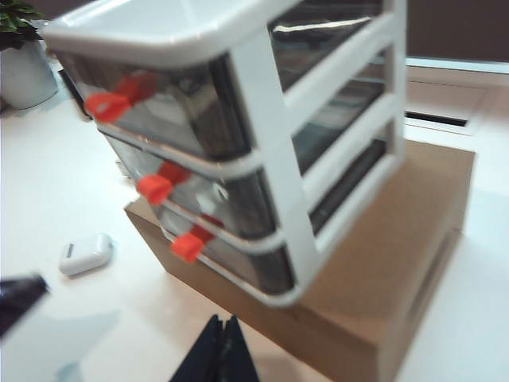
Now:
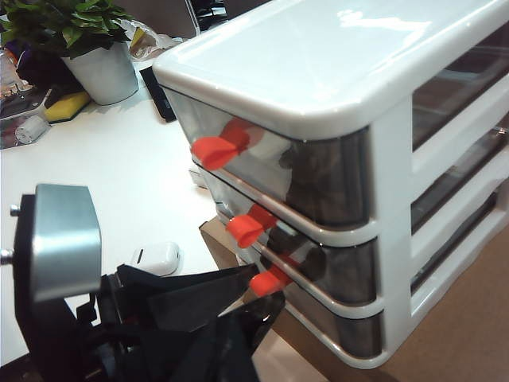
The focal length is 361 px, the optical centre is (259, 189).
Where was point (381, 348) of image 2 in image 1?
[293, 282]
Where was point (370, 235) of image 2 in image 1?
[255, 164]
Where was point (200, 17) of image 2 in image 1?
hidden
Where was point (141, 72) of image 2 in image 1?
[59, 72]
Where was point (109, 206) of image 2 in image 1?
[33, 209]
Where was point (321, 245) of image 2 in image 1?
[218, 183]
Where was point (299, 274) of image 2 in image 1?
[211, 223]
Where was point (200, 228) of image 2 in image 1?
[126, 209]
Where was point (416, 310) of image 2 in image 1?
[322, 246]
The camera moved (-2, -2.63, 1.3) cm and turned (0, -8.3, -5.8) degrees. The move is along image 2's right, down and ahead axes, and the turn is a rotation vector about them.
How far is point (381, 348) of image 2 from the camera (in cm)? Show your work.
Match in image 1: (293, 282)
Lens distortion: small
With the camera's turn undone = (293, 282) rotated by (0, 8.3, 5.8) degrees = (337, 290)
Shift in y = 290 - 348 = -58 px
Pixels from centre = 290 - 189 = 101 px
Depth = (focal length * move down - pixels from centre * move ahead) / shift = (361 * (-2.63) - 101 * 1.3) / (-58) = (-949.43 - 131.3) / (-58) = -1080.73 / (-58) = 18.6 cm
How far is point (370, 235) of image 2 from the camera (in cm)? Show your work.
Match in image 1: (255, 164)
Lens distortion: small
With the camera's turn undone = (255, 164) rotated by (0, 8.3, 5.8) degrees = (310, 166)
Shift in y = 166 - 235 = -69 px
Pixels from centre = 166 - 189 = -23 px
Depth = (focal length * move down - pixels from centre * move ahead) / shift = (361 * (-2.63) - (-23) * 1.3) / (-69) = (-949.43 - (-29.9)) / (-69) = -919.53 / (-69) = 13.3 cm
